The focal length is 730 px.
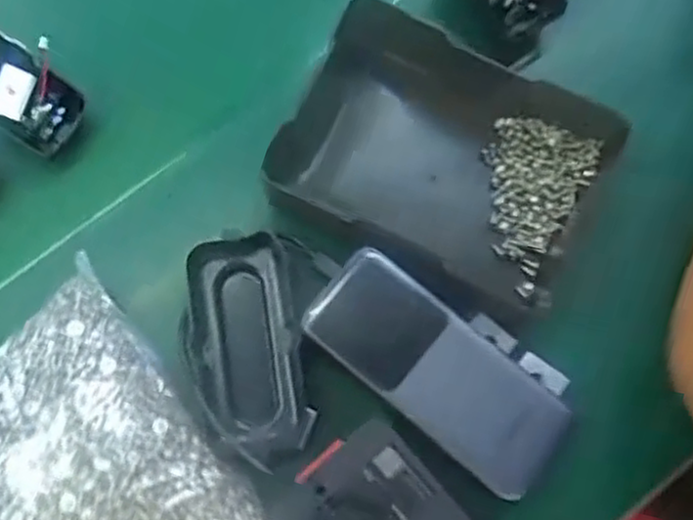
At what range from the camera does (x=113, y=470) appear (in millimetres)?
320

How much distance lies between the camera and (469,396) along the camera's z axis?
343 mm

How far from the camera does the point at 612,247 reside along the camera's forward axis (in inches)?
19.64

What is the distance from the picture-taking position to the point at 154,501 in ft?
1.054

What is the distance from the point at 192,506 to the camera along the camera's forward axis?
1.070 feet

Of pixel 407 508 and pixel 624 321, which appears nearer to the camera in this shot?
pixel 407 508

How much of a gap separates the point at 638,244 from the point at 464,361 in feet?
0.692

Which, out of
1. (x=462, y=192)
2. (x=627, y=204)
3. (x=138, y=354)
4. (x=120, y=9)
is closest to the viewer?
(x=138, y=354)

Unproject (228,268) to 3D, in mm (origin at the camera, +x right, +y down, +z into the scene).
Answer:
(-63, 5, 389)

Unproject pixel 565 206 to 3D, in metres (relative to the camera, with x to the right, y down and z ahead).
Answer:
(0.118, -0.028, 0.403)

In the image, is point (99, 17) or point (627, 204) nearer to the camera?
point (627, 204)

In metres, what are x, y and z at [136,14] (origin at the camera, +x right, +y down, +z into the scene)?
(-0.273, -0.317, 0.956)

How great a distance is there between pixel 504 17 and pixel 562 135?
78mm

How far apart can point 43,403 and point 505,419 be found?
8.37 inches

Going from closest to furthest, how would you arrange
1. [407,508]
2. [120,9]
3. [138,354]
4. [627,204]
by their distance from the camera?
[407,508] < [138,354] < [627,204] < [120,9]

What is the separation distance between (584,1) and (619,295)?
19.5cm

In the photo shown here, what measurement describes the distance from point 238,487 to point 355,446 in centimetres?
5.9

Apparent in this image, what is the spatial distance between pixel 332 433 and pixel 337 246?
101 mm

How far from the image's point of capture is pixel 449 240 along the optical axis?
1.344ft

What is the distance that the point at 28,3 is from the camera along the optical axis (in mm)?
909

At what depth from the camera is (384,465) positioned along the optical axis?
33.7 centimetres

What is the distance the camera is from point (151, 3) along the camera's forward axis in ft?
3.108

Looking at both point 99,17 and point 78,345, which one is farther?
point 99,17
